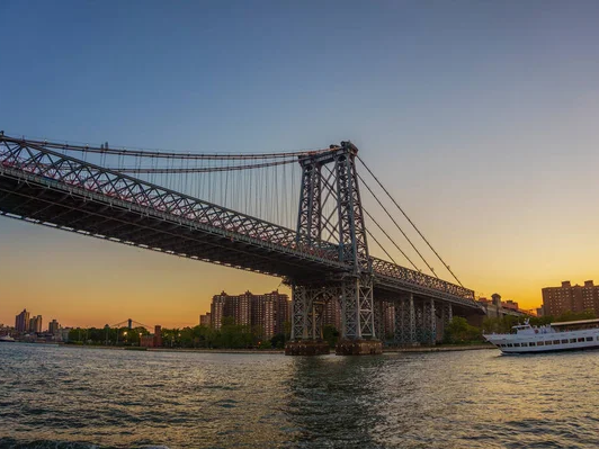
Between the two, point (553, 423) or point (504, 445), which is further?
point (553, 423)

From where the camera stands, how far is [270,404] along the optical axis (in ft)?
91.3

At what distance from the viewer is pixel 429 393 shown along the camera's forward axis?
31.8 metres

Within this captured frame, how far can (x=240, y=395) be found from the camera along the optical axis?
32.4 metres

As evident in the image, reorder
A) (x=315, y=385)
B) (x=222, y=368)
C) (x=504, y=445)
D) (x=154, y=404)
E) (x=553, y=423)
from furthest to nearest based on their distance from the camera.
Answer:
1. (x=222, y=368)
2. (x=315, y=385)
3. (x=154, y=404)
4. (x=553, y=423)
5. (x=504, y=445)

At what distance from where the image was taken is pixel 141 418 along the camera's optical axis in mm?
24097

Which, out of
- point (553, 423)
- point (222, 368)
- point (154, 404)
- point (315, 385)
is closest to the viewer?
point (553, 423)

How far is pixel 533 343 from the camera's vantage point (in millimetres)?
79001

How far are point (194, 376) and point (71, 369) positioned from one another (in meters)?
20.0

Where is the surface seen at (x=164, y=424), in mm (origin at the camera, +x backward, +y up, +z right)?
(-22211, -8896, -5971)

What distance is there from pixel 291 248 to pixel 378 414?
54.0m

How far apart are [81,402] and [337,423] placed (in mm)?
16523

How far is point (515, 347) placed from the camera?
79519 mm

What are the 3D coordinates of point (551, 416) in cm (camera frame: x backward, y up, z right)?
(-2303, -891, 1164)

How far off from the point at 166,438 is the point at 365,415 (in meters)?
9.43

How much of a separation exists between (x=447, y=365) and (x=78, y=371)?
1661 inches

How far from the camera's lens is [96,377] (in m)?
48.5

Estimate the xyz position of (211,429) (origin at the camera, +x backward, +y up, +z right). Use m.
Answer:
(-21.02, -8.61, -3.72)

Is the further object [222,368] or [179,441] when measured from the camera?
[222,368]

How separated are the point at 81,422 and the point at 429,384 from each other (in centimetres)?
2433

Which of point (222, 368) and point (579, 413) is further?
point (222, 368)

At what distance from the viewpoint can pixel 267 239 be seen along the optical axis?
76097mm

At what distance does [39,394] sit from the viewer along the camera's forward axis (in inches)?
1311
